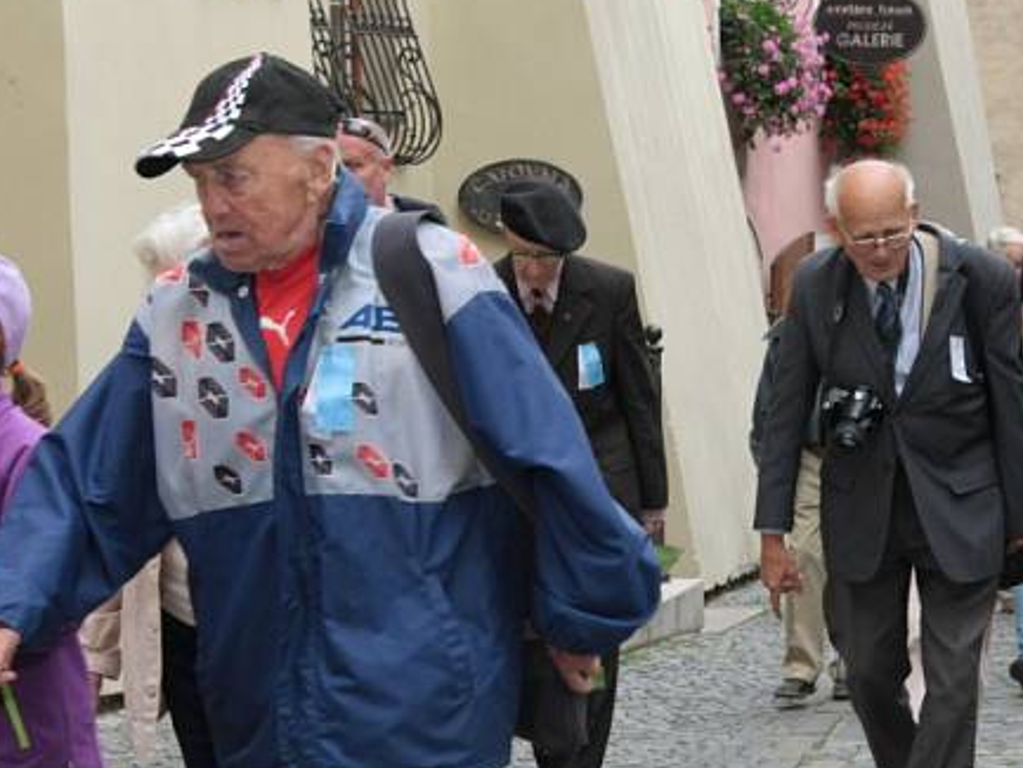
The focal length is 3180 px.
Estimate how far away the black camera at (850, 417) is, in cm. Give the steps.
Endpoints: (817, 418), (881, 417)
Actual size ~ 15.9 cm
Size in pixels = sqrt((881 - 817)**2 + (418 - 417)**2) = 64 px
Distance from the camera = focal length * actual size / size in pixels = 3180 * 15.9 / 64 = 790.0 cm
